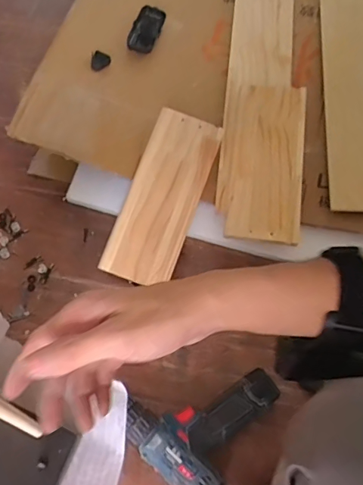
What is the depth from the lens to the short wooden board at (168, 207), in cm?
76.6
